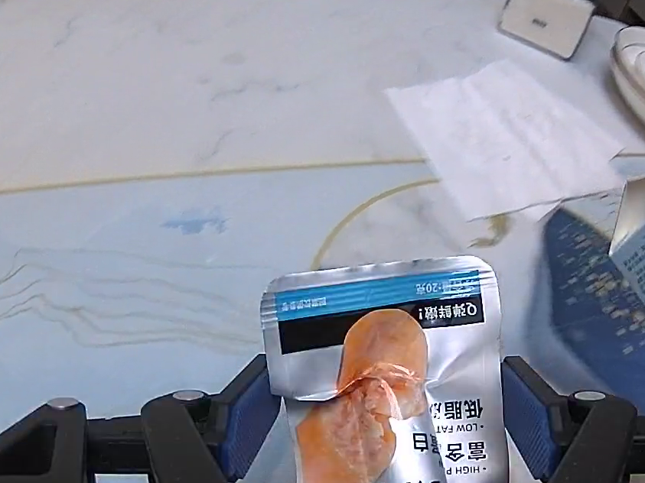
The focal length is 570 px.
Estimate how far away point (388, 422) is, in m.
0.12
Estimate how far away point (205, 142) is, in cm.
34.6
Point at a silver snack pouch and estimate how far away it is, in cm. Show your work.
Position in the image: (384, 361)
Edge pixels: (285, 404), (500, 393)
Span in pixels = √((500 - 285)² + (404 - 393)²) = 215 px
Real span ≈ 5.0 cm
Depth = focal length × real span / span in pixels = 570 × 5.0 / 215 = 13.3 cm
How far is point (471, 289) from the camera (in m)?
0.14
